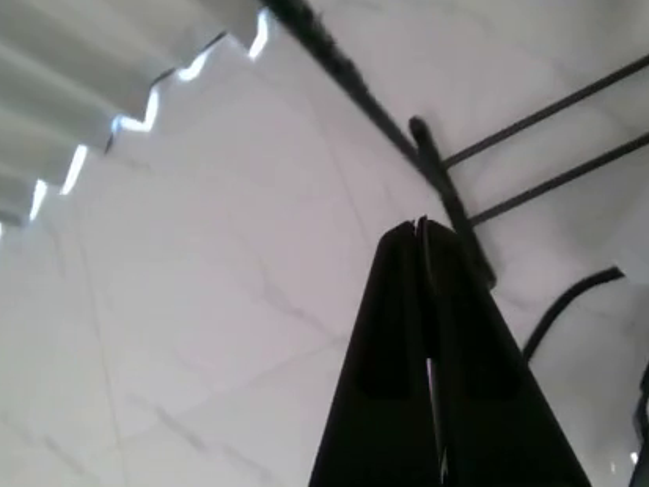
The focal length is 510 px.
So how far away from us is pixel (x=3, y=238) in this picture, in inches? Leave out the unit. 67.6
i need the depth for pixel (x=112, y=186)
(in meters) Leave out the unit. 1.548
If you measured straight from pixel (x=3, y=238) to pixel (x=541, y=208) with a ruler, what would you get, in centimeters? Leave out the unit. 162.5
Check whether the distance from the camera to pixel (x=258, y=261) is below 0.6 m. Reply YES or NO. NO
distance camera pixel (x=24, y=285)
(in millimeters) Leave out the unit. 1635
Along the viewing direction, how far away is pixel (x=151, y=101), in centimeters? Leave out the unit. 154.2
